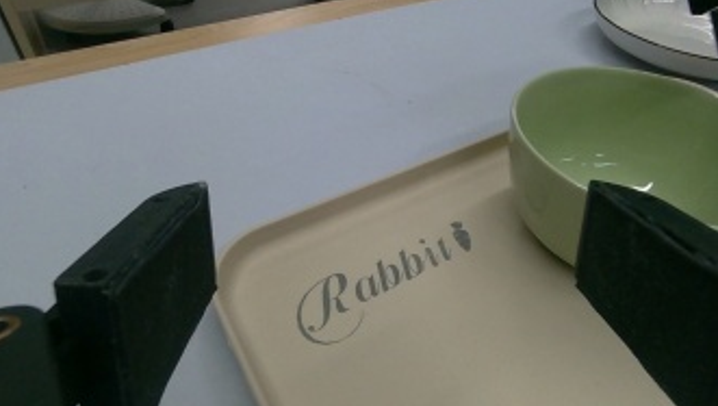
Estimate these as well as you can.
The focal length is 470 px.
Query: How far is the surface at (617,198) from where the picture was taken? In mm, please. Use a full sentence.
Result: The surface at (617,198) lies at roughly 86 millimetres from the camera.
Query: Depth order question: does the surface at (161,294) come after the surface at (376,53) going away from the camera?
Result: no
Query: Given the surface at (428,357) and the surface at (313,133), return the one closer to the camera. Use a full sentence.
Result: Between the surface at (428,357) and the surface at (313,133), the one that comes first in depth is the surface at (428,357).
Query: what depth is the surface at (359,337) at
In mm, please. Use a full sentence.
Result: Measured from the camera, the surface at (359,337) is 203 millimetres away.
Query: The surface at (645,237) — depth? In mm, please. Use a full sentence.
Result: The camera sees the surface at (645,237) at a depth of 78 millimetres.
